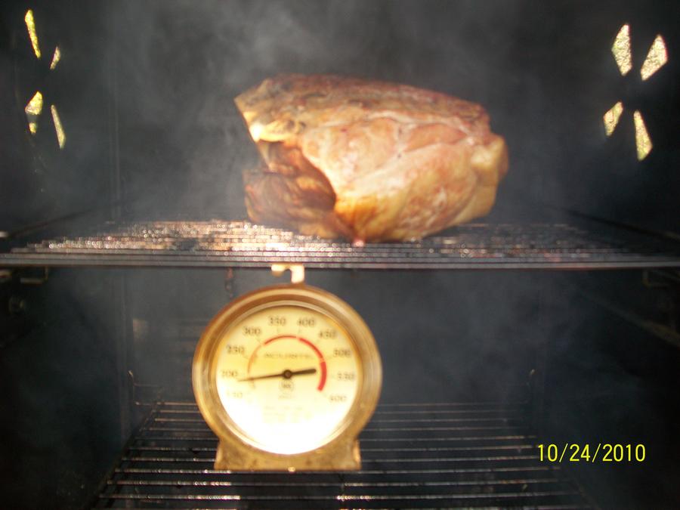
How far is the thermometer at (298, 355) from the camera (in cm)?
35.3
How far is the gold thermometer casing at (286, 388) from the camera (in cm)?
35.3
